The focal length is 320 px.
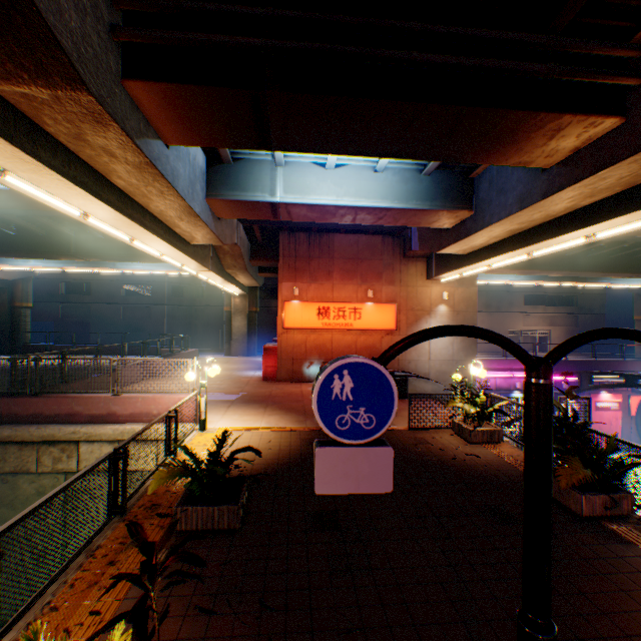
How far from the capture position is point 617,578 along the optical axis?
440 centimetres

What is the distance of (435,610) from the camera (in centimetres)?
386

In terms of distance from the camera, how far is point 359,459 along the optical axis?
205 centimetres

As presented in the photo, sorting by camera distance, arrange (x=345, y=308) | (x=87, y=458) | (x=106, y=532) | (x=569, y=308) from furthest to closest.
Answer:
(x=569, y=308) → (x=345, y=308) → (x=87, y=458) → (x=106, y=532)

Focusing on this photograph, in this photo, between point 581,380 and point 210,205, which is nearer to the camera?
point 210,205

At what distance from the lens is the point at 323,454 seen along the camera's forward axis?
2.03 metres

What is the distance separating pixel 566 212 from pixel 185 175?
11068 mm

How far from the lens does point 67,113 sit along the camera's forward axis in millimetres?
5289

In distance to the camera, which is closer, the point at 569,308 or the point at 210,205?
the point at 210,205

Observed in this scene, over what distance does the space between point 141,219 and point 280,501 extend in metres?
8.53

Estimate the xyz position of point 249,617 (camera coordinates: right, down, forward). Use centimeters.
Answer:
(-82, 345, 372)

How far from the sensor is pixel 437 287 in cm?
1964

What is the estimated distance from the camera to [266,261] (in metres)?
22.3

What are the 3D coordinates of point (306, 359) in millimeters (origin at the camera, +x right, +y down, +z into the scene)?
(-799, 2278, 18938)

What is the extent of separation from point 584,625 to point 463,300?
698 inches

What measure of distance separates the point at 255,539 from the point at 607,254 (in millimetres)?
31187

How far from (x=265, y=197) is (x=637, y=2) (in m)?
9.44

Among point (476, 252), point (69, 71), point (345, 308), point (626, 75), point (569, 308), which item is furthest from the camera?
point (569, 308)

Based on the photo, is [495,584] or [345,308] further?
[345,308]

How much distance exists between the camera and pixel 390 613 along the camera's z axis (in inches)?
150

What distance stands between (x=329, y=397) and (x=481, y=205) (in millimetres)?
11781

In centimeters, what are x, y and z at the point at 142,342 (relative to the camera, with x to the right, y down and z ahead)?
(-1078, 131, 1944)

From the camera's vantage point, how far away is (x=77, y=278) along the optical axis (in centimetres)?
4116
